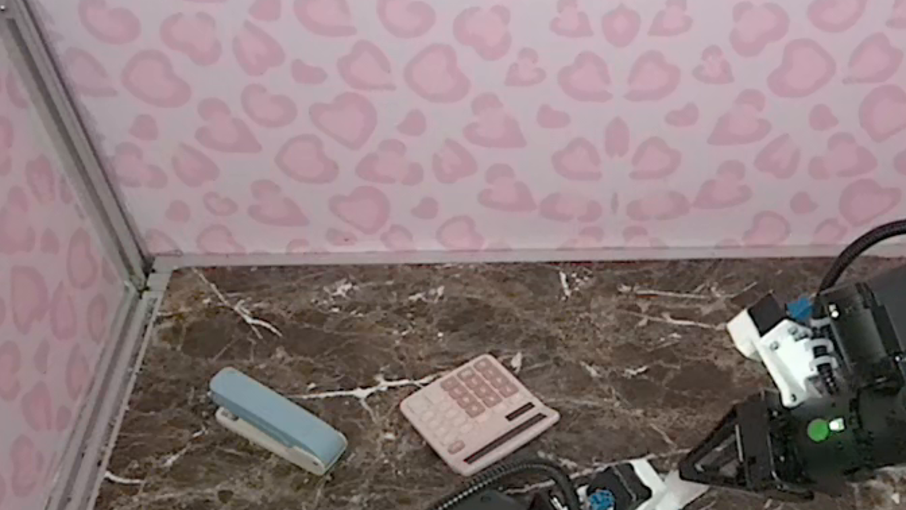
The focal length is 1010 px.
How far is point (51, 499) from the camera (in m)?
1.082
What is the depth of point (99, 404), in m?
1.152
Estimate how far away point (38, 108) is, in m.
1.060
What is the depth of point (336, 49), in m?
1.054
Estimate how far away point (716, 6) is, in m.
1.023
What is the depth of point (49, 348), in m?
1.103
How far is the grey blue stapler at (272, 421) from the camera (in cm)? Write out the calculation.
Opposite edges: (205, 381), (339, 461)
True span: about 16.6 cm
Span in the image = sqrt((339 - 205)^2 + (461 - 381)^2) = 156 px
Depth = focal length * true span / span in the image = 1010 * 16.6 / 156 = 107.5 cm
